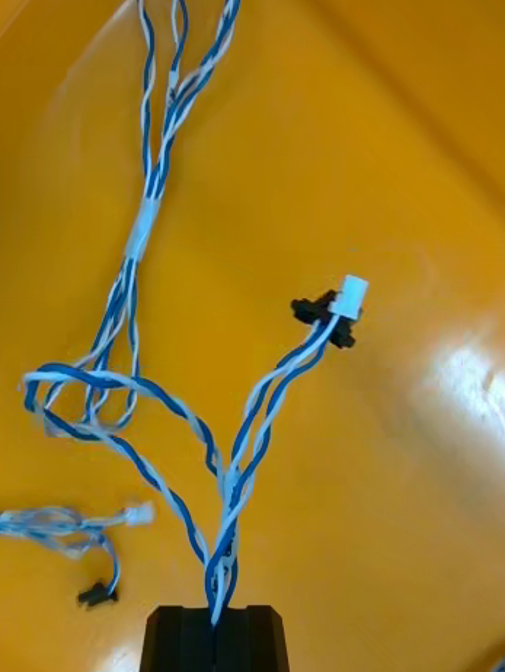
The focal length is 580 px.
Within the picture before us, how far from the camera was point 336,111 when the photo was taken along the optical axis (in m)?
0.16

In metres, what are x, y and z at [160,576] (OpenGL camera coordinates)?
(-0.031, -0.081, -0.189)

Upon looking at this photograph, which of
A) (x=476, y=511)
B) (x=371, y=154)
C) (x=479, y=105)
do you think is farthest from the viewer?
(x=476, y=511)

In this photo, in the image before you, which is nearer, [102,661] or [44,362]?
[44,362]

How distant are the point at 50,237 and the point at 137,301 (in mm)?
31

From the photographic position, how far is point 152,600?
7.52 inches

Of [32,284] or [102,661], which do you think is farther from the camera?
[102,661]

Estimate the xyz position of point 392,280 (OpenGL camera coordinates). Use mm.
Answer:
(41, 16, -171)

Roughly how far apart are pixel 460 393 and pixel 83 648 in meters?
0.15

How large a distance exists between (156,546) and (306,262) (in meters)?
0.10

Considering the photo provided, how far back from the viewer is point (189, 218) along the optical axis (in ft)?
0.54

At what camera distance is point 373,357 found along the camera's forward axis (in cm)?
17.6

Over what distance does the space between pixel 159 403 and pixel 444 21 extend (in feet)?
0.40

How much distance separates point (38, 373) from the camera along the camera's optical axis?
0.556ft

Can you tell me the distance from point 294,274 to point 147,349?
49 mm

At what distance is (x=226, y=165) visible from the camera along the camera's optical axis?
0.527ft

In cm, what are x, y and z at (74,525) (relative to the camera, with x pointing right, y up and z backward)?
(-5.7, -6.1, -18.1)

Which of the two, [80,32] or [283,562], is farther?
[283,562]

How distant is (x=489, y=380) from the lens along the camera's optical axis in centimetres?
17.9

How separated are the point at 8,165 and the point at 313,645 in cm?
18.4

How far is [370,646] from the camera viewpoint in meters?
0.20

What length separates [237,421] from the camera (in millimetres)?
178

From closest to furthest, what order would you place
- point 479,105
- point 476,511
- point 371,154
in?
point 479,105 < point 371,154 < point 476,511
